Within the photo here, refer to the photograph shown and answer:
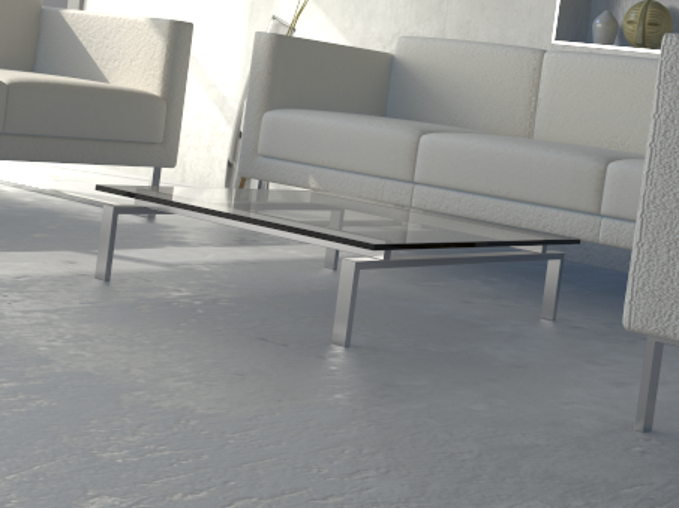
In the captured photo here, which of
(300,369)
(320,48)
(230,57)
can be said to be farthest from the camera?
(230,57)

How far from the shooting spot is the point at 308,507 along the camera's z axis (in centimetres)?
147

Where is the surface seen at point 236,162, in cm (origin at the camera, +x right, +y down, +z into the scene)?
(-34, -31, 445)

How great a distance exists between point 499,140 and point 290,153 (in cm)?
69

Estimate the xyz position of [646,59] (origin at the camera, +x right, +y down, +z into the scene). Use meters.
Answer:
(0.90, -0.57, 3.82)

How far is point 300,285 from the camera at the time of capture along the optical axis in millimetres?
3023

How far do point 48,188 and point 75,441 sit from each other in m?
2.95

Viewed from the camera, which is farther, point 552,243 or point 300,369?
point 552,243

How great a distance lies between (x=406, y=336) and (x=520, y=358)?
225 millimetres

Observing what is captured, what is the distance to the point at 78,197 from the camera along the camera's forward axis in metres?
4.16

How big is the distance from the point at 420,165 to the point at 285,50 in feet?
2.13

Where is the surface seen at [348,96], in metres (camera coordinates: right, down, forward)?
(0.03, -0.50, 4.23)

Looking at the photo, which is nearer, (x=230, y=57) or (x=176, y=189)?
(x=176, y=189)

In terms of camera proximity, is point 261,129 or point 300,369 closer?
point 300,369

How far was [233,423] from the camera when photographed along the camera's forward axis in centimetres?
177

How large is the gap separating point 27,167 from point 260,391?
338 cm

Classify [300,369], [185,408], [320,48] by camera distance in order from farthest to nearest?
[320,48] → [300,369] → [185,408]

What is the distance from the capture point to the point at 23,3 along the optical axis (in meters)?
4.17

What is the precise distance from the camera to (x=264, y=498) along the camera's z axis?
1.48 m

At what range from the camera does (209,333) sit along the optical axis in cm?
235

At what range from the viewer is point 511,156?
3401mm

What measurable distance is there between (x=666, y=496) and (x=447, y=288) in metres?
1.62

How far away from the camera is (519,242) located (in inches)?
107
